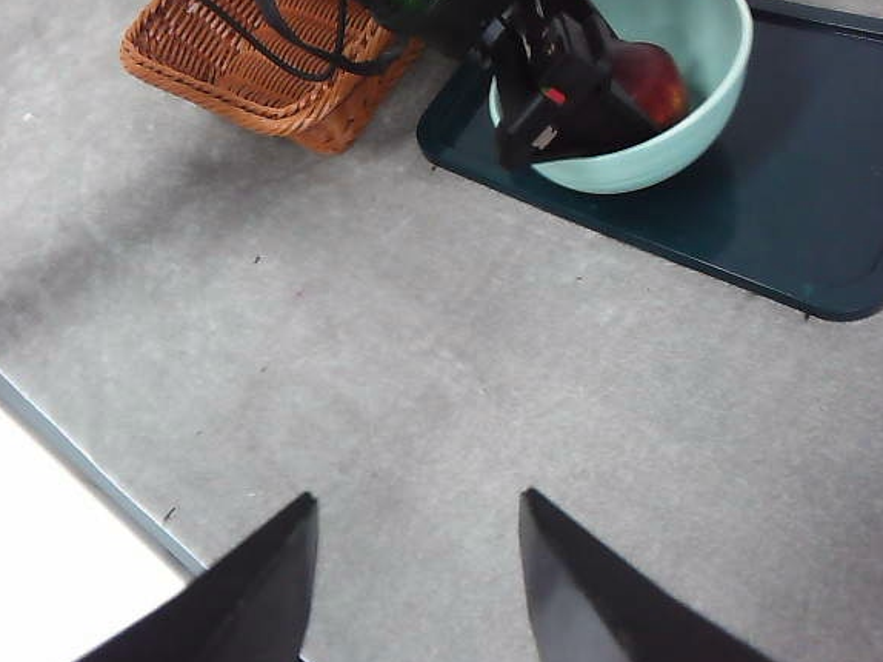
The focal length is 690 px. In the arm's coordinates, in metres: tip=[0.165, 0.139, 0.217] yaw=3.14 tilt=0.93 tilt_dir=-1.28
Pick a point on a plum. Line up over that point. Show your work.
Plum: pixel (654, 76)
Spot straight below the gripper: (585, 642)
Gap right in the image ≈ 0.067 m
Gap up in the image ≈ 0.224 m
Image right, in the arm's axes = (cos(yaw), sin(yaw)) = (cos(3.14), sin(3.14)) = (-1.000, 0.002)
Image up, in the arm's axes = (-sin(yaw), cos(yaw)) = (-0.002, -1.000)
Move = gap right × image right + gap up × image up = 0.067 × (-1.000, 0.002) + 0.224 × (-0.002, -1.000) = (-0.067, -0.224) m
Target = tip + move = (0.165, 0.139) + (-0.067, -0.224) = (0.098, -0.085) m
Distance to move = √((-0.067)² + (-0.224)²) = 0.234 m
Already lined up (within 0.02 m)? 0.234 ≥ 0.02, so no
